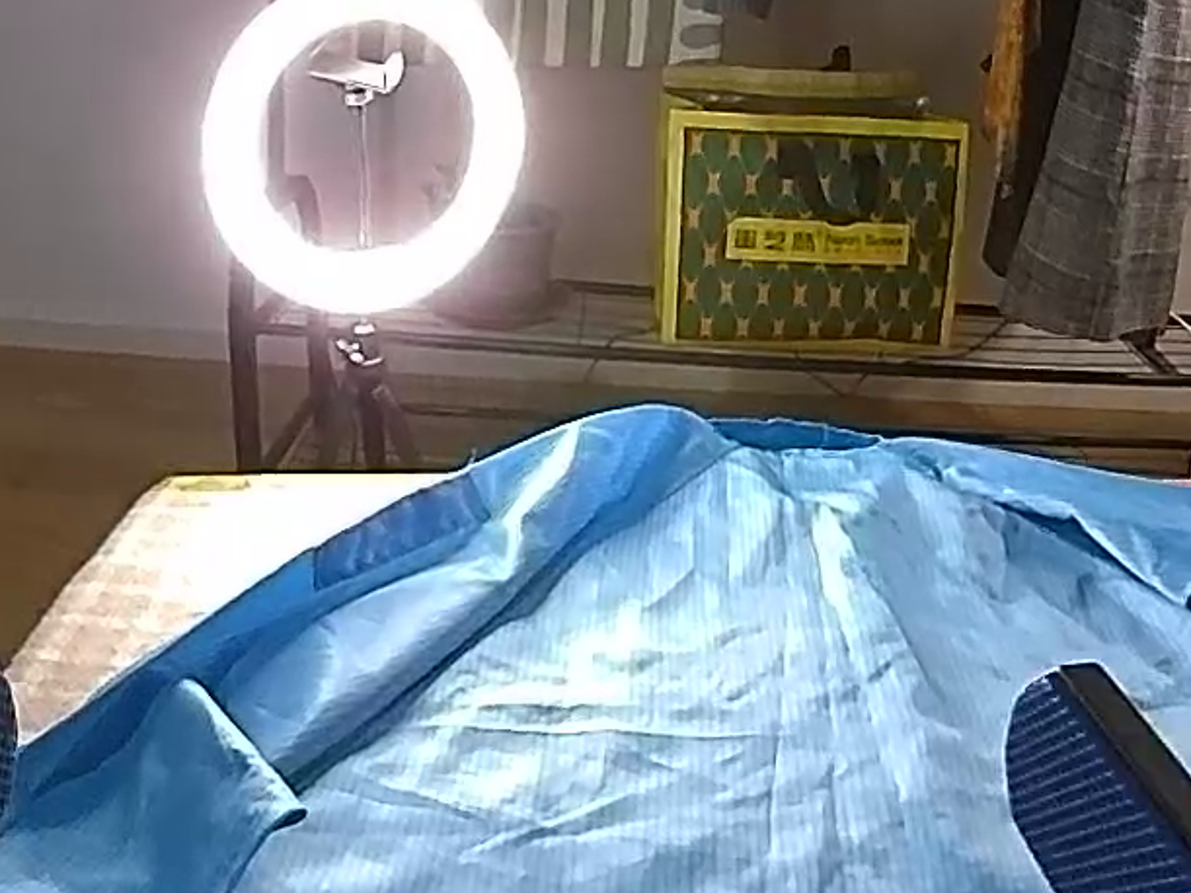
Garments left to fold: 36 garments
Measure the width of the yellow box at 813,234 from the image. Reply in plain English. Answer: roughly 33.2 centimetres
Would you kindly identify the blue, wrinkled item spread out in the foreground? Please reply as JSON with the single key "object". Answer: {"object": "garment"}
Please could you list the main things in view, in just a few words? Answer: Blue garment, ring light, patterned box, hanging clothes, rack
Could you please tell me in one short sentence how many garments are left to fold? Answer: There are 36 garments left to fold.
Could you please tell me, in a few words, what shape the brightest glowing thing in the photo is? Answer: A round ring
